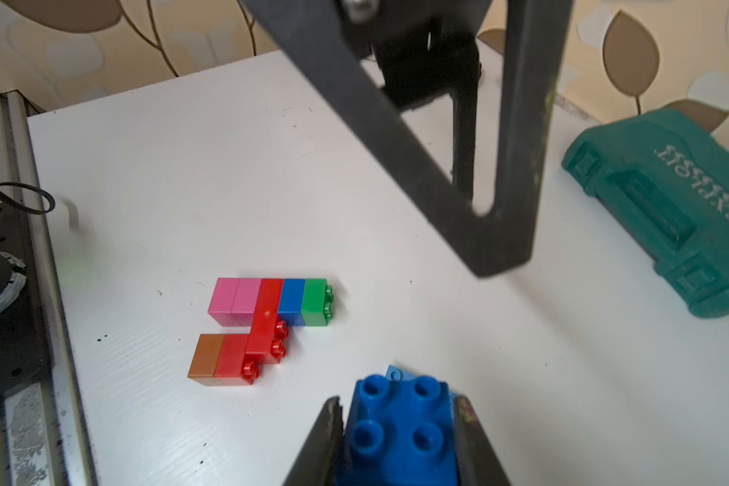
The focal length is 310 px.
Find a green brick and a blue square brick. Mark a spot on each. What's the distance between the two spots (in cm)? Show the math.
Green brick: at (316, 312), depth ≈ 27.7 cm
Blue square brick: at (397, 468), depth ≈ 7.6 cm
Difference across the image ≈ 7.0 cm
Depth difference = 27.7 - 7.6 = 20.1 cm
Straight-line distance = √(difference across the image² + depth difference²) = √(7.0² + 20.1²) = 21.3 cm
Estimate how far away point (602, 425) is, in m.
0.273
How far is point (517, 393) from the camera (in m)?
0.281
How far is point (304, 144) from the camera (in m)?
0.430
